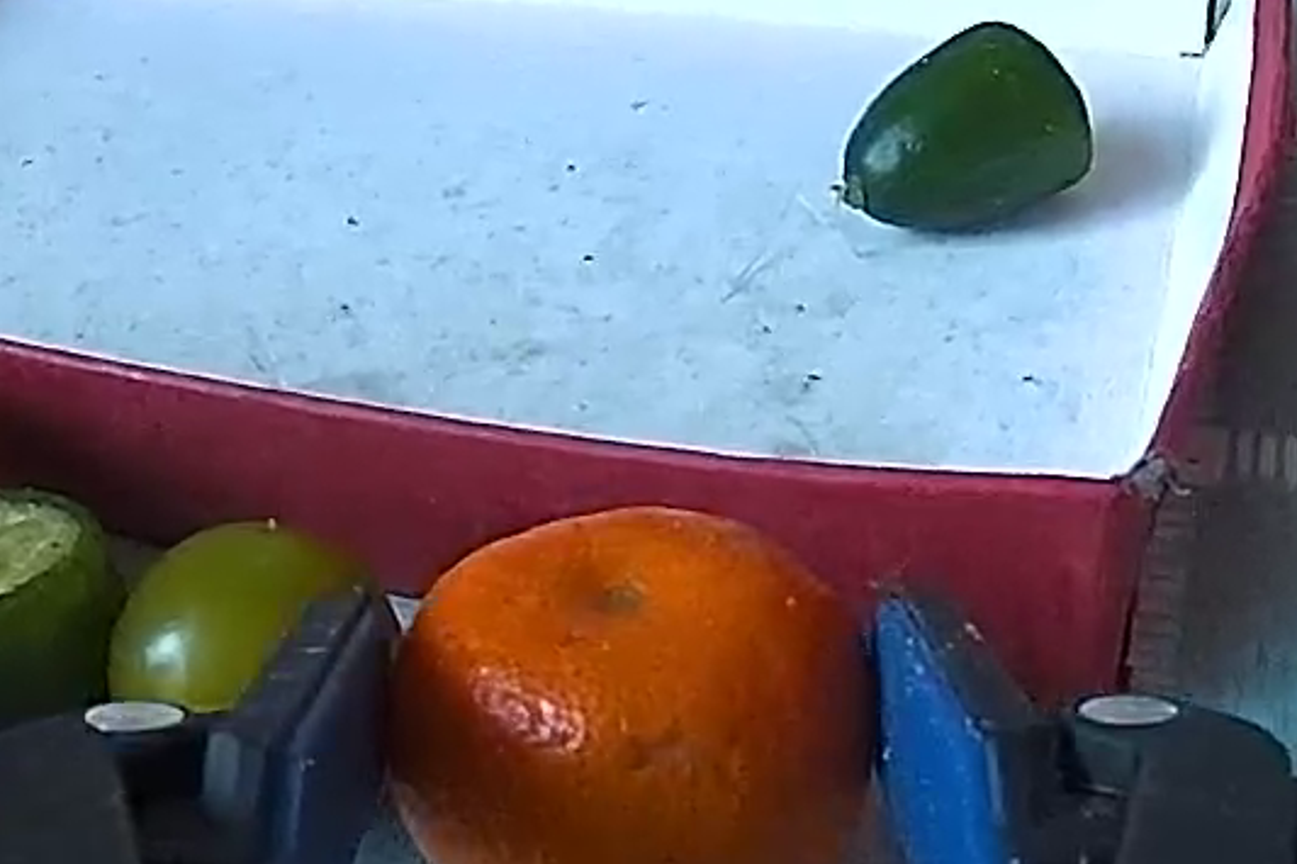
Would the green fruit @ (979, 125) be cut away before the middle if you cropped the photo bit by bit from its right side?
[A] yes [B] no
[A]
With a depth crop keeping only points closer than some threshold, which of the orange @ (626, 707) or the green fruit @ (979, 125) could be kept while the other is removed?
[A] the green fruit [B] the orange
[B]
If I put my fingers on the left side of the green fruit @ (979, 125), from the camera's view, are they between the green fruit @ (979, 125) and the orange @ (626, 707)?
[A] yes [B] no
[A]
